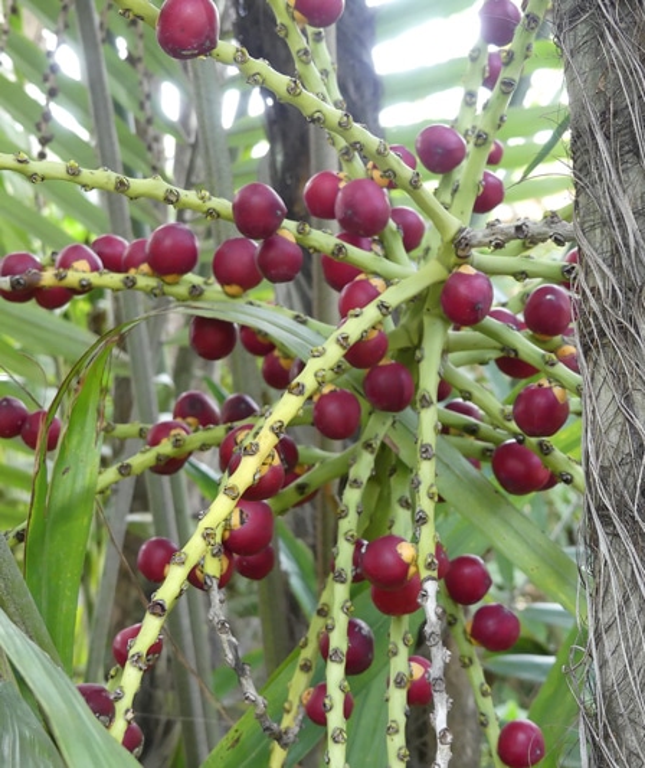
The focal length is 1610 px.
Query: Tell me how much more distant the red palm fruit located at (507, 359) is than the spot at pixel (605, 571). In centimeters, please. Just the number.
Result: 8.5
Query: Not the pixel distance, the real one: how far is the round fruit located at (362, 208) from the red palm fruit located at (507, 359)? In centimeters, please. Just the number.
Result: 6.0
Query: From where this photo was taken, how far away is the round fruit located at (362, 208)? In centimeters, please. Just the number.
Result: 32.8
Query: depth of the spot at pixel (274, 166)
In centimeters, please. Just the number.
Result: 44.0
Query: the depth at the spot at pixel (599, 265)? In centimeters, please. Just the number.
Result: 28.8
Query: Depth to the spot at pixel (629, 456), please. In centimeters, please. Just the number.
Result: 28.2
